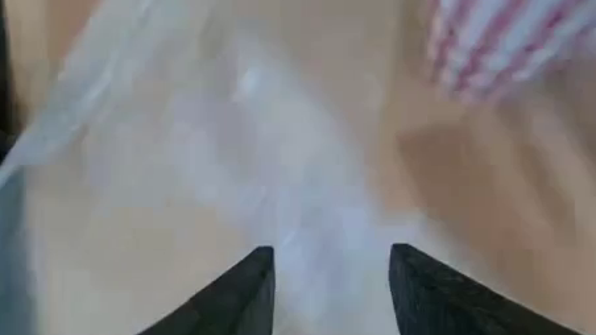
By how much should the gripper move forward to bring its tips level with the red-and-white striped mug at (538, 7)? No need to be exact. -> Approximately 7 centimetres.
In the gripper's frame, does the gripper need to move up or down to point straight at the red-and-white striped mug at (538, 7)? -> Move the gripper up.
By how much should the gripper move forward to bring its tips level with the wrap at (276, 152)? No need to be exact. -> Approximately 11 centimetres.
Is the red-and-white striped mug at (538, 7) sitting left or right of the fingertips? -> Right, no doubt.
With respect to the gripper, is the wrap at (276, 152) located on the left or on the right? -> Left, I think.
